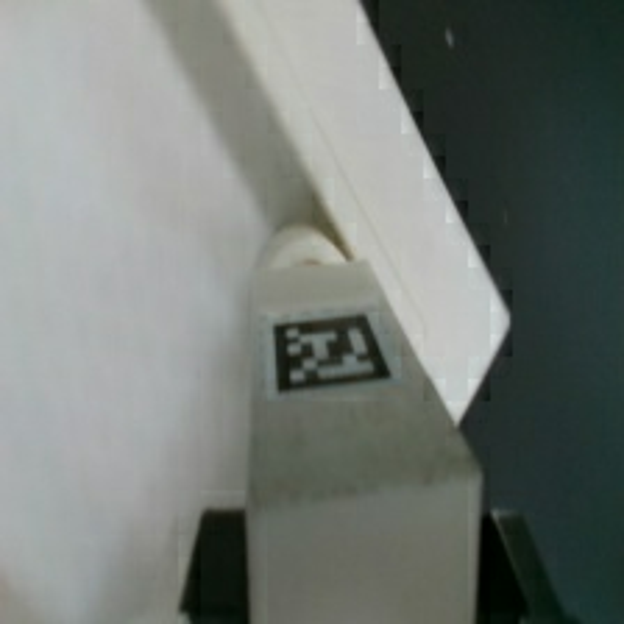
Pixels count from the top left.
<question>Give the depth of the surface at <513, 296> relative to the camera. Give it in cm. Tell me briefly.</question>
<answer>Depth: 17 centimeters.</answer>
<question>So how far away from us is the surface at <591, 110> in this picture in cm? Tell me briefly.</question>
<answer>About 17 centimeters from the camera.</answer>
<question>camera to the surface at <65, 165> distance pls
Give it in cm. Tell me briefly.</question>
<answer>That's 14 centimeters.</answer>
<question>How far off is the surface at <505, 240> from whoever took this picture in cm? Tell me briefly.</question>
<answer>Close to 16 centimeters.</answer>
